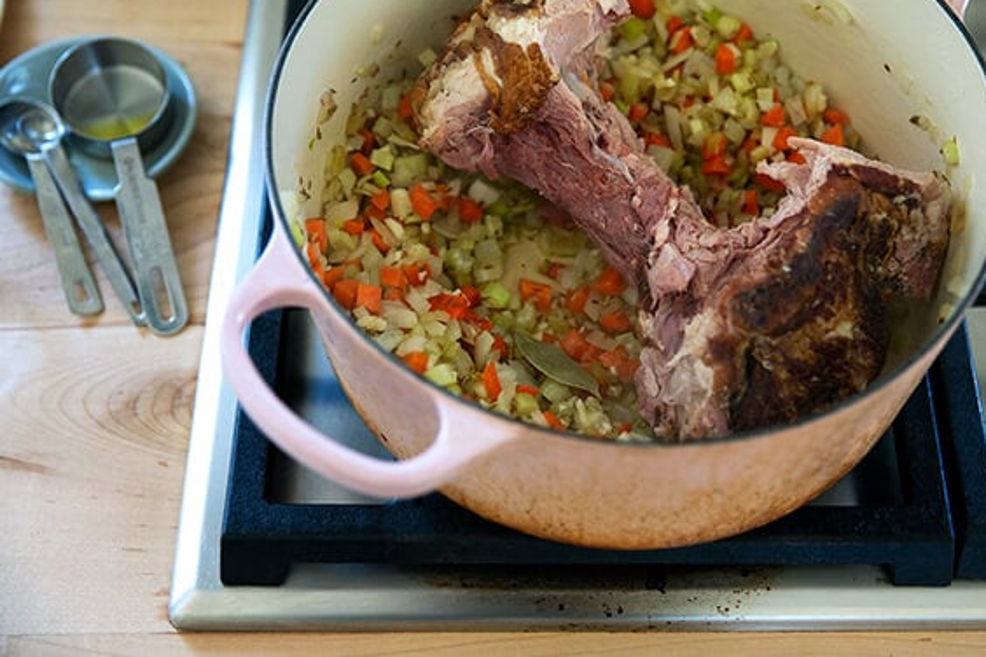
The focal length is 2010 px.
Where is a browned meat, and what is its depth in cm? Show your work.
Pixel: (686, 266)
Endpoints: (455, 35), (880, 366)
Span in pixels = √((880 − 455)² + (366 − 35)²) = 539 px
True span ≈ 21.5 cm
Depth = focal length × true span ÷ span in pixels = 2010 × 21.5 ÷ 539 = 80.2 cm
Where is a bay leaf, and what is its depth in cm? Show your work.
Pixel: (555, 362)
Endpoints: (514, 338), (597, 390)
Span in pixels = √((597 − 514)² + (390 − 338)²) = 98 px
True span ≈ 4.0 cm
Depth = focal length × true span ÷ span in pixels = 2010 × 4.0 ÷ 98 = 82.0 cm
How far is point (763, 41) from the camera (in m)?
0.903
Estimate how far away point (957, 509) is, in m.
0.808
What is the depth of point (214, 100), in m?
0.927
